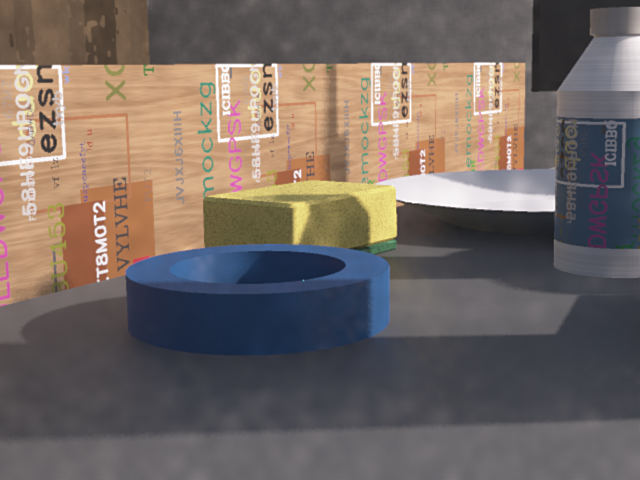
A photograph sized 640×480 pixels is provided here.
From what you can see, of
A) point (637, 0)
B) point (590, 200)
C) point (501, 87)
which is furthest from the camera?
point (501, 87)

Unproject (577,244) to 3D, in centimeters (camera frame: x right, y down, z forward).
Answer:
(13.4, 0.2, 53.3)

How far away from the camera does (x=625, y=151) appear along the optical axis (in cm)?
51.4

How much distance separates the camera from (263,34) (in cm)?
413.3

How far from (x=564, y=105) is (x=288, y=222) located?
0.510 ft

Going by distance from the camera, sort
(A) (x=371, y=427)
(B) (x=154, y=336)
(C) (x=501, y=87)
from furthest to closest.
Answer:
(C) (x=501, y=87) > (B) (x=154, y=336) > (A) (x=371, y=427)

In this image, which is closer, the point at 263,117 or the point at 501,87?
the point at 263,117

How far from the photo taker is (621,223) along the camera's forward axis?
1.708ft

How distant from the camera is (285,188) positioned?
1.987 feet

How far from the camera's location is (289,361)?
1.258 ft

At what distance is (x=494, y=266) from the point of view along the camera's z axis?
56.1 centimetres

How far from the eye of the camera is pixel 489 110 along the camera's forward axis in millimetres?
1828

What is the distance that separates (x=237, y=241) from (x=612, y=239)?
0.197 m

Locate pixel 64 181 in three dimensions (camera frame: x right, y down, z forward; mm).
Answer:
(-244, -56, 983)

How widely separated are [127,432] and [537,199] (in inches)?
21.90

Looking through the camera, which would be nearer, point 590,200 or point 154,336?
point 154,336

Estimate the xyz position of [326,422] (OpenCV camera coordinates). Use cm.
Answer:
(0.2, 5.6, 31.6)

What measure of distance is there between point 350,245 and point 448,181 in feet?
0.874

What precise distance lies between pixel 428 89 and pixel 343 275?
123.5cm

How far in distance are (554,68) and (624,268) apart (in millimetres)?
778

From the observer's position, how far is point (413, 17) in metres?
3.834

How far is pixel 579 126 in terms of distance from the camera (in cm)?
52.4
